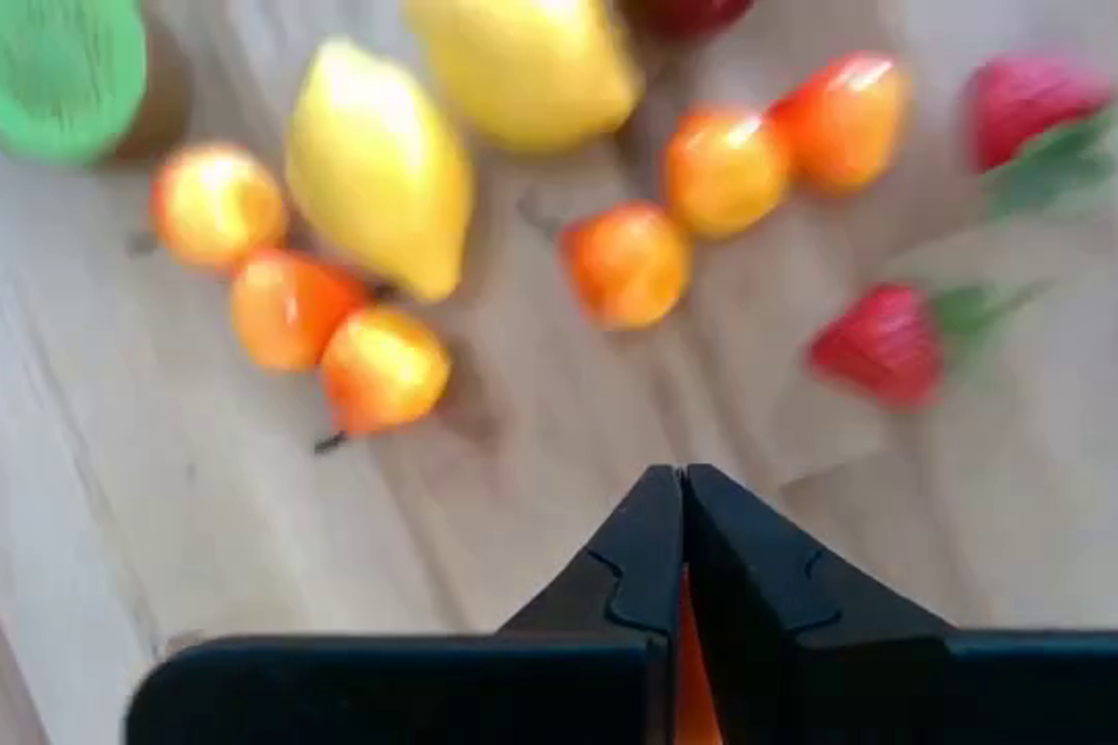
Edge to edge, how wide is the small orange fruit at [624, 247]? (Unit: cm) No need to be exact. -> about 3 centimetres
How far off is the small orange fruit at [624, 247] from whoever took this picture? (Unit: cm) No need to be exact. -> about 16 centimetres
